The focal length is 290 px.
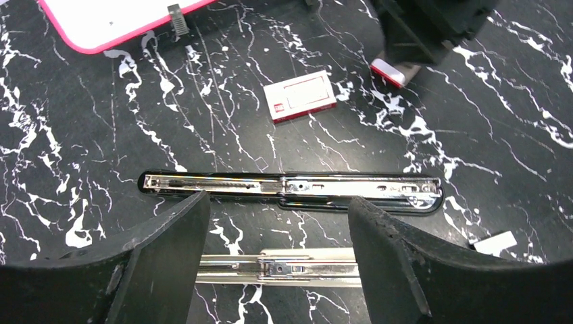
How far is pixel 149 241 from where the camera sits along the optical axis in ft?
0.28

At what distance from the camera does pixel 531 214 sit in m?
0.27

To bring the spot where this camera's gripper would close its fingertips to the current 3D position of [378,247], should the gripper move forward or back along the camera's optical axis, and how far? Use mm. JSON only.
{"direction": "back", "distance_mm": 48}

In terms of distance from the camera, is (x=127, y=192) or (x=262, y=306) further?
(x=127, y=192)

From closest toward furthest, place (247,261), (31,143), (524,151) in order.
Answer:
(247,261), (524,151), (31,143)

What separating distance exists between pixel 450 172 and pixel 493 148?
0.163ft

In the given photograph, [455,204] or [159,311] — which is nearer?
[159,311]

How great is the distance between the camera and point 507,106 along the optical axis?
0.29 meters

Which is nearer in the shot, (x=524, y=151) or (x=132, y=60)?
(x=524, y=151)

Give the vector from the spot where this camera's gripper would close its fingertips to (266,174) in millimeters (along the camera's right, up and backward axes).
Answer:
(-11, 9, -123)

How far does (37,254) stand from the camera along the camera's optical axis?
30.2 cm

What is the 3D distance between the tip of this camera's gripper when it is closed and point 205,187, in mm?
143

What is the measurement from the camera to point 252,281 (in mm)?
252

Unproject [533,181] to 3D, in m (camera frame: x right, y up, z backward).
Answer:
(0.238, -0.016, -0.272)

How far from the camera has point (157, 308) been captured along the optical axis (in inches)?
3.50

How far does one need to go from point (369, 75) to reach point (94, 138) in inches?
12.36

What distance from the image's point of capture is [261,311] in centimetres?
26.9

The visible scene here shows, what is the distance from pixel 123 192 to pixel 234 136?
0.434 ft

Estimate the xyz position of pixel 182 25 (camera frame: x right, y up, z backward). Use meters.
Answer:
(-0.103, 0.145, -0.302)

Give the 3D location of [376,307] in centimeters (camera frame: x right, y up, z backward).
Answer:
(3.4, -5.2, -10.5)

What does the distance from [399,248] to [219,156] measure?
0.25 m

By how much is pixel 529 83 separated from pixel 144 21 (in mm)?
405

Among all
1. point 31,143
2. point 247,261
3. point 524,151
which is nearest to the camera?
point 247,261

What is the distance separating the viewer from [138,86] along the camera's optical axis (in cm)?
33.8

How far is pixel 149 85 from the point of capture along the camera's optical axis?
1.106 feet

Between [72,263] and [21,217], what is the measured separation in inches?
13.76

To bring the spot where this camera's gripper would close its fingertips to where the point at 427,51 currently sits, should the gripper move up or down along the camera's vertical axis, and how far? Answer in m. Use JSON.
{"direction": "up", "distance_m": 0.106}
